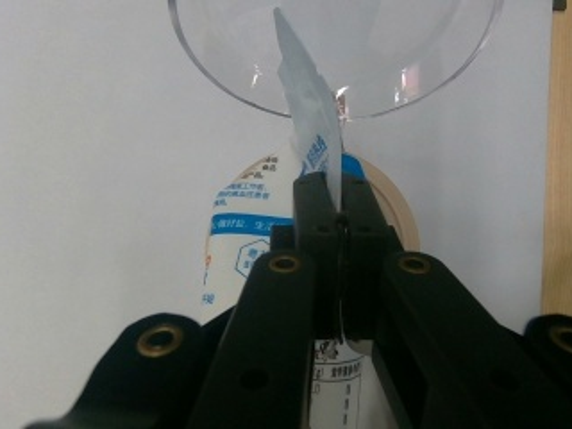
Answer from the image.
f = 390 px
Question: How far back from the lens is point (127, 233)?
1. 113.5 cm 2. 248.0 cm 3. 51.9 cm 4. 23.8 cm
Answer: 4.

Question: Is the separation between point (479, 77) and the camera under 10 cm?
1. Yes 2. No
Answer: 2.

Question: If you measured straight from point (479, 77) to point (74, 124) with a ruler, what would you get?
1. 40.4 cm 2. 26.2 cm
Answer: 2.

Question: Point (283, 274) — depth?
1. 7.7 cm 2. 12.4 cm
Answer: 1.

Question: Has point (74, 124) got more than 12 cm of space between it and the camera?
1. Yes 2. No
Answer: 1.

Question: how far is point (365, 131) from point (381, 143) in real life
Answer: 1.3 cm

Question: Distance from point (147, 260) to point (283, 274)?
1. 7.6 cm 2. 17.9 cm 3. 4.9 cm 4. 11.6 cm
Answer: 2.

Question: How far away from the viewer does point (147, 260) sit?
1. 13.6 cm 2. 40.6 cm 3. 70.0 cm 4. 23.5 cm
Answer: 4.

